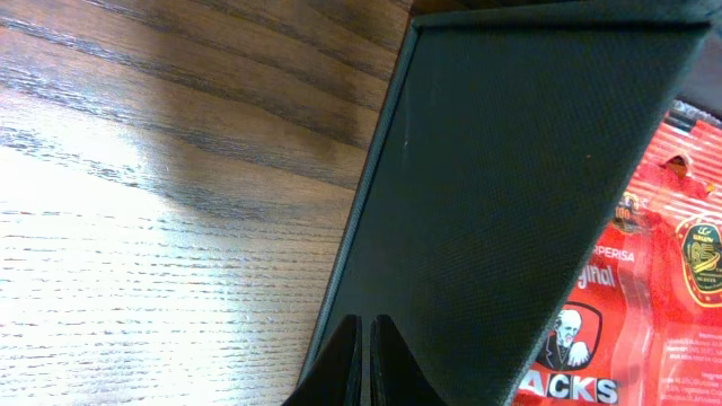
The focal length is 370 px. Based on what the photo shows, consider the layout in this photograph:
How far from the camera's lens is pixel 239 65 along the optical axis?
10.2cm

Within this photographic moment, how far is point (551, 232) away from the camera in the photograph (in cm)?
6.7

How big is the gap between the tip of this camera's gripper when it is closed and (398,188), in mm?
44

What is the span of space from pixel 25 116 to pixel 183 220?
0.04m

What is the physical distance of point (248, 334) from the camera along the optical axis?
139 mm

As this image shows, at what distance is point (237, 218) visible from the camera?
0.12 m

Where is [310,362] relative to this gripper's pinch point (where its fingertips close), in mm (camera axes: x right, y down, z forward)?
(-21, 34, 59)

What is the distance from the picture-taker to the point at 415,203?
10.5 cm

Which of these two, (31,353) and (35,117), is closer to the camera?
(35,117)

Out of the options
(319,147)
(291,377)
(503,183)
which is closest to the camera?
(503,183)

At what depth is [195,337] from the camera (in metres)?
0.13

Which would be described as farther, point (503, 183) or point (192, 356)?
point (192, 356)

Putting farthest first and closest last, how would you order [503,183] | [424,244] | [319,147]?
[319,147] → [424,244] → [503,183]

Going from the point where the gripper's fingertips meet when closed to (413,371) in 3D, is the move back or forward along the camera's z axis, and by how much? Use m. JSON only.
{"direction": "back", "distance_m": 0.031}

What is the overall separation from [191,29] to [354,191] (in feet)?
0.23

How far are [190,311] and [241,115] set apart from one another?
0.230ft

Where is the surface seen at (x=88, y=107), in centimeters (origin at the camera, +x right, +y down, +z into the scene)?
(-7.0, -2.4, 9.2)

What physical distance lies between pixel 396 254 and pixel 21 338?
0.372 feet

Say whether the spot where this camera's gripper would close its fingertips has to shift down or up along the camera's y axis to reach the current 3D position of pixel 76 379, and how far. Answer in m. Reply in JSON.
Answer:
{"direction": "down", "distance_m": 0.024}

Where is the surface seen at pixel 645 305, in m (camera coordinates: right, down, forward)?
(0.145, 0.052, 0.186)

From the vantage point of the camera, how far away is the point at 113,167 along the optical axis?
0.325 ft

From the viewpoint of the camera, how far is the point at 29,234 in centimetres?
9.8

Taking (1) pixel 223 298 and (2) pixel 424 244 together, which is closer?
(2) pixel 424 244

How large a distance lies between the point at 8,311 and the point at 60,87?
67 mm

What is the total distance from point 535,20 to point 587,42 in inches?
0.56

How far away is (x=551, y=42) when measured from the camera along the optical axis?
0.07 meters

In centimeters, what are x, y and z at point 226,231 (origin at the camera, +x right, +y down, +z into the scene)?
(-4.5, 0.9, 12.0)
